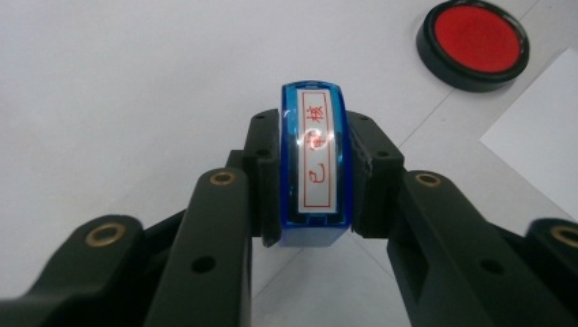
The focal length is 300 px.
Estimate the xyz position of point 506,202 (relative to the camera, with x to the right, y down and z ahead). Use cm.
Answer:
(12.0, 2.1, 16.2)

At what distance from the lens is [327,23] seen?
20.1cm

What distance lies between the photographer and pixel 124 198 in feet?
0.488

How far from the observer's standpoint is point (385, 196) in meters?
0.088

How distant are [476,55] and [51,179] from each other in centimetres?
25.3

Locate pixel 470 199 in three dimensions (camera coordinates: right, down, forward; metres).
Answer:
(0.100, 0.020, 0.161)

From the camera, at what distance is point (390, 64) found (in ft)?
0.629

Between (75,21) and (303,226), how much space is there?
203 millimetres

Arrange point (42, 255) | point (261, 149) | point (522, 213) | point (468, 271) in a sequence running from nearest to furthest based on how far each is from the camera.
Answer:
point (468, 271)
point (261, 149)
point (42, 255)
point (522, 213)

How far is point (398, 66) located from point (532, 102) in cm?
8.8

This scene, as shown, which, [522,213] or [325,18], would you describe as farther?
[325,18]

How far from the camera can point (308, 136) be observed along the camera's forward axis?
0.099m

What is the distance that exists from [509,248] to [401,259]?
0.089ft

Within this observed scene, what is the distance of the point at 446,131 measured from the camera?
176 millimetres

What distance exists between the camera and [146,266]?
64mm

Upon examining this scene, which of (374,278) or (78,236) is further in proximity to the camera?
(374,278)

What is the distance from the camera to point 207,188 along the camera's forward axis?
0.075 metres

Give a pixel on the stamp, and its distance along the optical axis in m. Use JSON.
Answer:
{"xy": [314, 162], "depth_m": 0.097}
